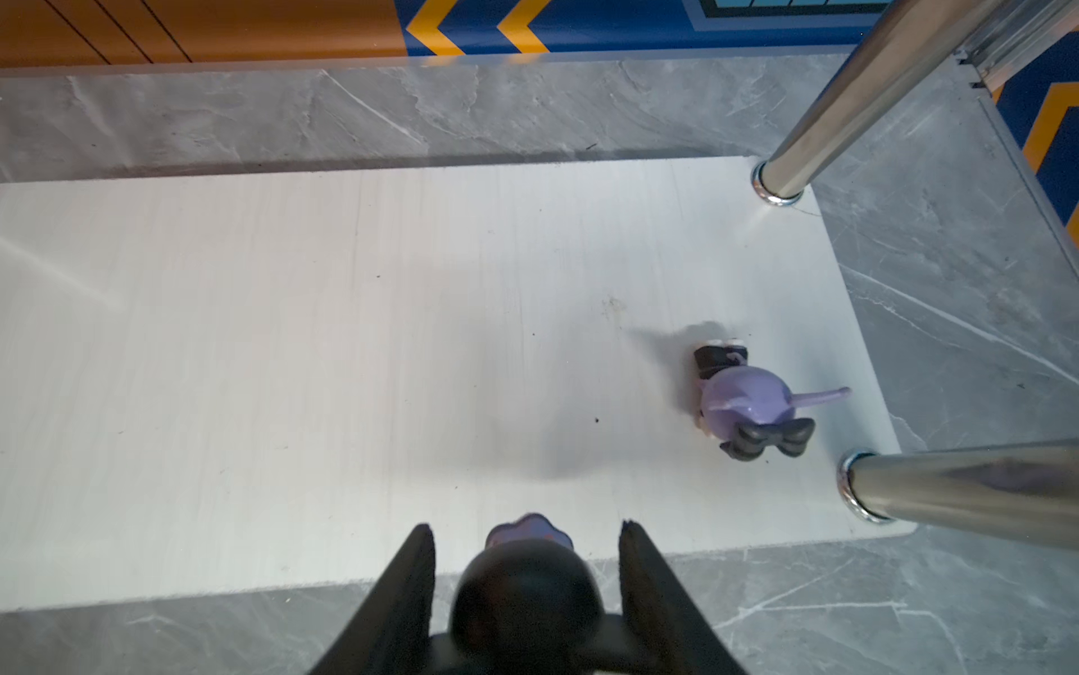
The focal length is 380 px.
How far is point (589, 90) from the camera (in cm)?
33.3
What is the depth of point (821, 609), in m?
0.219
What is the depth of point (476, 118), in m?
0.320
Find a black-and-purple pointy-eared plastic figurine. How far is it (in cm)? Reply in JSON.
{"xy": [751, 406], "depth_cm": 14.9}
